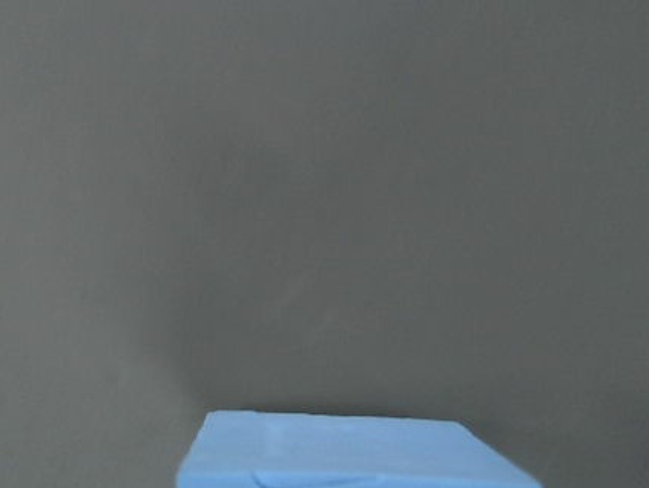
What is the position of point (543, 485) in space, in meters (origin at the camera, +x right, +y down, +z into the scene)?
(0.059, 0.065, 0.194)

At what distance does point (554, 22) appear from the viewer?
0.668ft

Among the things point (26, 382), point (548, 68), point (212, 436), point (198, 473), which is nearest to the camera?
point (198, 473)

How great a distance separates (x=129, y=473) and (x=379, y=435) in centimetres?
6.8

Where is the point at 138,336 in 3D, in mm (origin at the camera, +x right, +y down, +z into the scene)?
(-49, 24, 184)

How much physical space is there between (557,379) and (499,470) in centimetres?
7.1

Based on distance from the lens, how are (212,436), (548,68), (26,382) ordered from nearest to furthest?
(212,436), (26,382), (548,68)

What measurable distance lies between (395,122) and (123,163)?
0.07 m

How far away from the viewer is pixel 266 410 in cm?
18.6

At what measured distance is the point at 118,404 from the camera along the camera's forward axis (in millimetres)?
182

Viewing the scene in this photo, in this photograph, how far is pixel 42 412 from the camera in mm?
180

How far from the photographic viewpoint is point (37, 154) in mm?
185

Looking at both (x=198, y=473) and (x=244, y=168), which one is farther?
(x=244, y=168)

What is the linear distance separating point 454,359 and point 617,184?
67 millimetres

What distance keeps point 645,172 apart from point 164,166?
133 millimetres

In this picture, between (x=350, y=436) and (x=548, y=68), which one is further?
(x=548, y=68)

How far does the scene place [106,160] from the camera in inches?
7.34

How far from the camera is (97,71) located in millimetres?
188

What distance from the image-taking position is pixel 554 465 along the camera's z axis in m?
0.20

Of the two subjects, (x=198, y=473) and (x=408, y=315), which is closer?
(x=198, y=473)

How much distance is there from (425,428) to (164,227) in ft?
0.27

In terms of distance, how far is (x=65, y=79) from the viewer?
0.19 meters

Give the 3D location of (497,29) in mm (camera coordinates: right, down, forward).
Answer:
(48, -60, 202)
